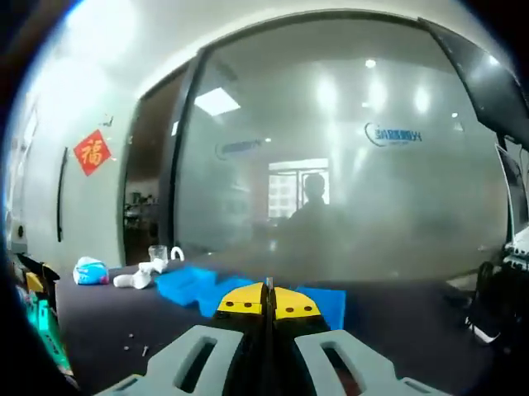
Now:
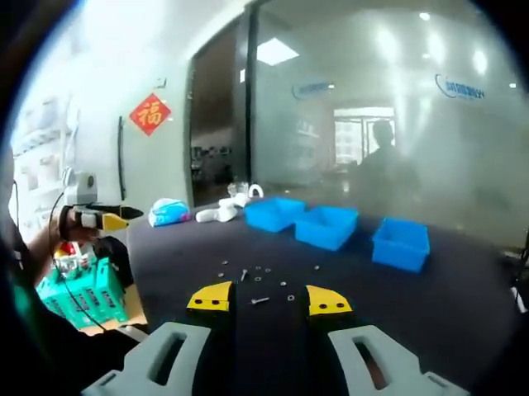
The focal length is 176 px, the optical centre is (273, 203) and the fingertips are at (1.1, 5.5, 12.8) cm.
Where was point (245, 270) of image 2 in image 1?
[146, 346]
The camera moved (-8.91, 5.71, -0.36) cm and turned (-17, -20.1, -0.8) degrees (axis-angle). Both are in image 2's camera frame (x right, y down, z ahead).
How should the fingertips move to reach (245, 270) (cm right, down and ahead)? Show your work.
Match in image 1: (146, 346)
Lens distortion: too large to triangulate
Depth ≈ 29.4 cm
Right of the camera ≈ -5.0 cm
Down from the camera ≈ 11.8 cm
From the fingertips = (right, down, depth) - fingertips = (-5.0, 11.8, 29.4) - (1.1, 5.5, 12.8) = (-6.1, 6.3, 16.6) cm
Would the fingertips close on that exact spot? no
